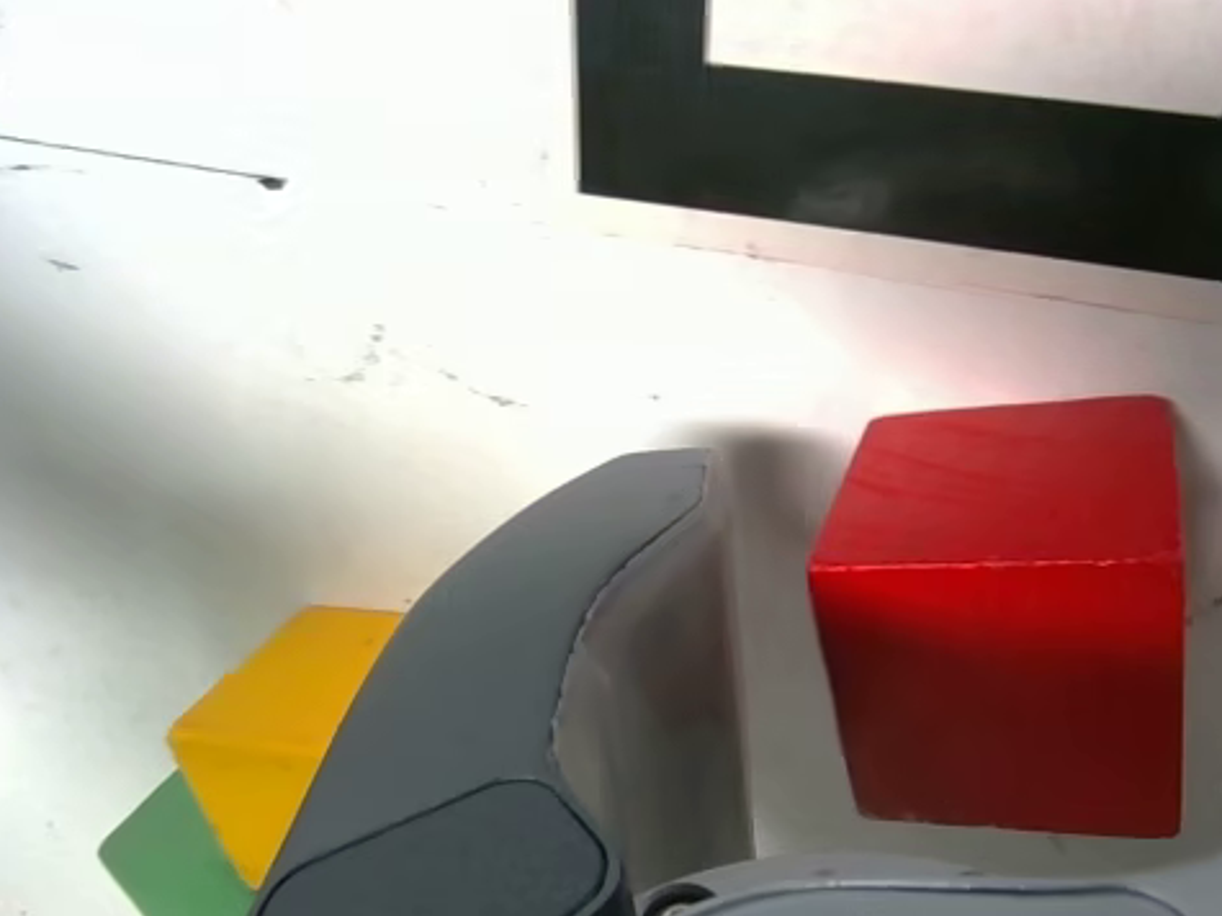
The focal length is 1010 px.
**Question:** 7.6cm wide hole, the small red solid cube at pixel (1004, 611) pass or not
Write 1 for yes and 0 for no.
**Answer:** 1

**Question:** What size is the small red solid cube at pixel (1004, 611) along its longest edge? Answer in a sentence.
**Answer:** The true length of the small red solid cube at pixel (1004, 611), not its pixel size, is 5.4cm.

